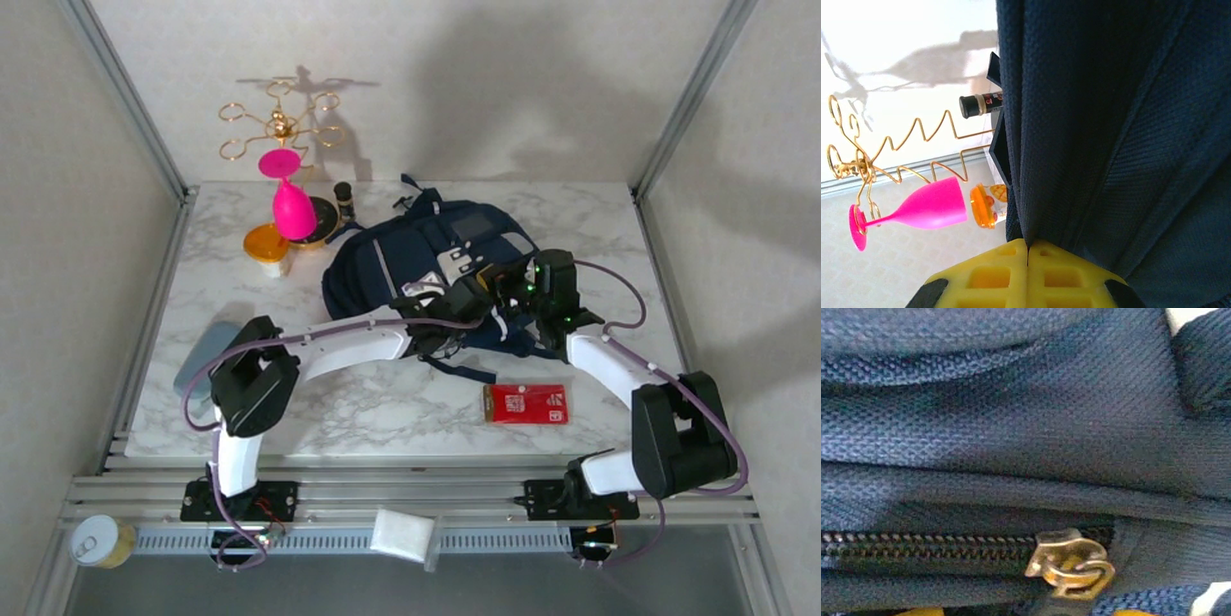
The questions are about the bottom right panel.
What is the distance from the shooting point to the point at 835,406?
0.222ft

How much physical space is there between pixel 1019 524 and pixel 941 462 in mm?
24

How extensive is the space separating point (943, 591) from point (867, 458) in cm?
3.1

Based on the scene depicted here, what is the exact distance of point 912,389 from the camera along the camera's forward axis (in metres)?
0.073

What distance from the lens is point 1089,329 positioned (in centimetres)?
8.5

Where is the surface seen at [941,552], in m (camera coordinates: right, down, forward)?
(-0.015, 0.016, 0.083)

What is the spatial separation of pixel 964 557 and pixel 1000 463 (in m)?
0.021

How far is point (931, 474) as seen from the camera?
7.3 centimetres

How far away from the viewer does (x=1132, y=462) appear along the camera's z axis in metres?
0.086

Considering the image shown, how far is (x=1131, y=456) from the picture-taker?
8.5 cm

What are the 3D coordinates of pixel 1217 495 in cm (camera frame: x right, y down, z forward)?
(3.9, 0.7, 9.4)

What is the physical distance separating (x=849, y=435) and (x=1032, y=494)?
0.030 m

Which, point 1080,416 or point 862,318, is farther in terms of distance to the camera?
point 1080,416

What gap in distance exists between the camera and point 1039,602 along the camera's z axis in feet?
0.311

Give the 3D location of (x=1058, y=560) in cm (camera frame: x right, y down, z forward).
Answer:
(0.6, 1.9, 9.1)

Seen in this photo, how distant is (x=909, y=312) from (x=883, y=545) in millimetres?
36

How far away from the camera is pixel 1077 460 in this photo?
8.2 cm

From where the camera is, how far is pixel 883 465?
0.234ft

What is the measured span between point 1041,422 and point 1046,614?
0.041 meters
